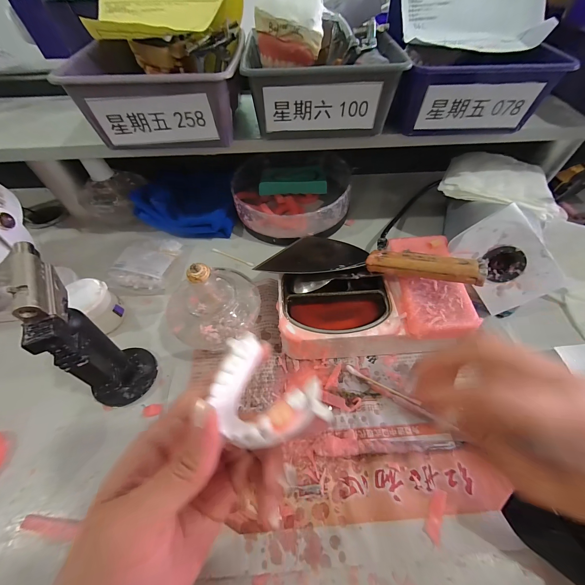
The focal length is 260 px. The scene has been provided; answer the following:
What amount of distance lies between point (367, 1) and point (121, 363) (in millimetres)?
469

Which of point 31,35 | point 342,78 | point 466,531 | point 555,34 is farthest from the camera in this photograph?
point 31,35

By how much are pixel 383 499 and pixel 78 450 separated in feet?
0.91

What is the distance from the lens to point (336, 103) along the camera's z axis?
0.859 feet

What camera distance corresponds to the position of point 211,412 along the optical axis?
5.09 inches

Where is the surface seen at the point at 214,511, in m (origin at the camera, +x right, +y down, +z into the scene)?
(-0.047, 0.133, 0.158)

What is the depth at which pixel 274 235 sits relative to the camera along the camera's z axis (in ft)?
1.24

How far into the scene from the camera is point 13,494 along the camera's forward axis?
22.3 centimetres

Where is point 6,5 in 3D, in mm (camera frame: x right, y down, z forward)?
(-657, -659, 598)

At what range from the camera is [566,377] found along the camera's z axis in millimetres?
129

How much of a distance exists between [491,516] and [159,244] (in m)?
0.46

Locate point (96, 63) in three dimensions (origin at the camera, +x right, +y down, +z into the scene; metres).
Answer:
(-0.216, -0.253, 0.287)

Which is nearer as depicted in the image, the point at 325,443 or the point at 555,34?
the point at 325,443

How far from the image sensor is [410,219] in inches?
16.70

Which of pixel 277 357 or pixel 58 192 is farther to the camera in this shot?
pixel 58 192

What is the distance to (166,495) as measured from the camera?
116 millimetres

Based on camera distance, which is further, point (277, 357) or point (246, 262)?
point (246, 262)

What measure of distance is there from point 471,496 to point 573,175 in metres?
0.62

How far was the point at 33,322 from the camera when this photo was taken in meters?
0.17

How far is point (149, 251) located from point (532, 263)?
45.6cm

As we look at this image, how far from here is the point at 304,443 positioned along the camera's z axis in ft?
0.80

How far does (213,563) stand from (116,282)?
1.014 feet

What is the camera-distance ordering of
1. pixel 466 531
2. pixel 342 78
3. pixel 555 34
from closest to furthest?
pixel 466 531
pixel 342 78
pixel 555 34
